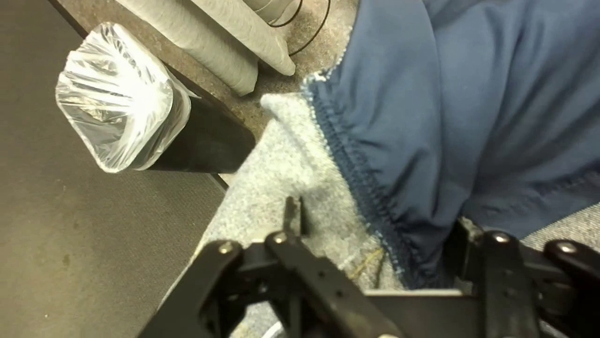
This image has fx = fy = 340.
(1) How much further away from here is the point at (x=108, y=208) than the point at (x=507, y=56)? A rough figure will do.
Solution: The point at (x=108, y=208) is farther by 1334mm.
(2) Estimate depth: the cloth at (x=468, y=93). A rough figure will do.
Solution: It's 130mm away.
(3) Camera distance of the point at (x=325, y=93)? A rough figure will do.
Solution: 138mm from the camera.
(4) Pick the nearer of the point at (x=5, y=242) and the point at (x=273, y=47).
Solution: The point at (x=273, y=47) is in front.
